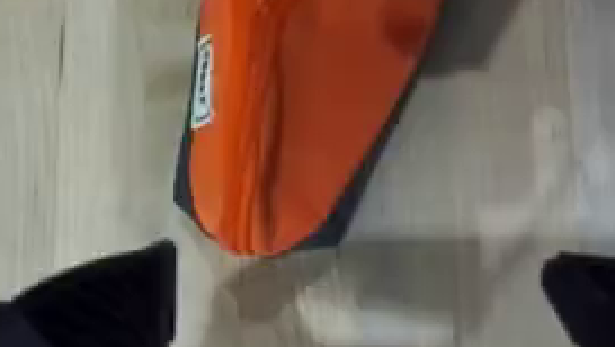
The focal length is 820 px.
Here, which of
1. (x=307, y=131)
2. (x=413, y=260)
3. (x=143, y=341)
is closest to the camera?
(x=143, y=341)

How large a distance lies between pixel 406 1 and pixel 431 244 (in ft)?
0.330

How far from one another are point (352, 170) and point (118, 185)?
117 mm

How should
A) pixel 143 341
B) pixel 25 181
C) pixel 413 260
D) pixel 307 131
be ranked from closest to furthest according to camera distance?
1. pixel 143 341
2. pixel 307 131
3. pixel 413 260
4. pixel 25 181

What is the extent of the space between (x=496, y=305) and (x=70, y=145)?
0.672 ft

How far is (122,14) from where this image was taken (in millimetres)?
394

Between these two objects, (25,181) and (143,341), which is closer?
(143,341)

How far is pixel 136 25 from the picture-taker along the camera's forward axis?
392 mm

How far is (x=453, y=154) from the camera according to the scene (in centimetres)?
35.7

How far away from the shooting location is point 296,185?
0.316 m

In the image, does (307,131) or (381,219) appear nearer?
(307,131)

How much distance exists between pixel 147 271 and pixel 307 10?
5.66 inches

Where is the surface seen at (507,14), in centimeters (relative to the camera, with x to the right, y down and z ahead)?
(8.2, -6.6, 36.5)

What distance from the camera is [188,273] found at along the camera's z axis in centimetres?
36.4

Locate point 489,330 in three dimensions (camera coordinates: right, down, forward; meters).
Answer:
(0.072, 0.063, 0.341)

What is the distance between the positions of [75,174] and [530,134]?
0.203 m

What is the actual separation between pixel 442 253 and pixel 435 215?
0.016 metres

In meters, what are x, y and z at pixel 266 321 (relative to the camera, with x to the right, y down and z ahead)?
(-0.018, 0.064, 0.355)

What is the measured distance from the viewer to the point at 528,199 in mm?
349

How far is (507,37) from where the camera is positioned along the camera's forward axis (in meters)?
0.363

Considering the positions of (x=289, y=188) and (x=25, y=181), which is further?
(x=25, y=181)

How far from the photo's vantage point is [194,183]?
31.8cm

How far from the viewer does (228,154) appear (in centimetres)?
29.1
